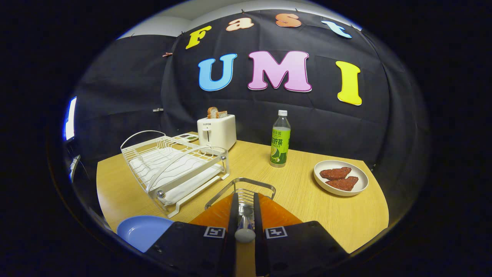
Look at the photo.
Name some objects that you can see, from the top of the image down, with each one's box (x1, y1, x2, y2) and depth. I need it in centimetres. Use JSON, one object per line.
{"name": "pink letter M", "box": [248, 51, 312, 92], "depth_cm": 51.3}
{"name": "blue letter", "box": [198, 53, 237, 91], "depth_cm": 73.6}
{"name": "bread slice", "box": [208, 107, 219, 118], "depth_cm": 54.3}
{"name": "green drink bottle", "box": [270, 110, 291, 167], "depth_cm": 37.8}
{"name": "white toaster", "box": [197, 115, 236, 150], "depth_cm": 47.7}
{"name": "white dish rack", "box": [120, 130, 230, 218], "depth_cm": 35.0}
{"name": "brown meat piece", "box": [320, 167, 351, 180], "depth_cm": 33.1}
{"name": "brown meat piece", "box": [326, 176, 359, 191], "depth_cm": 26.8}

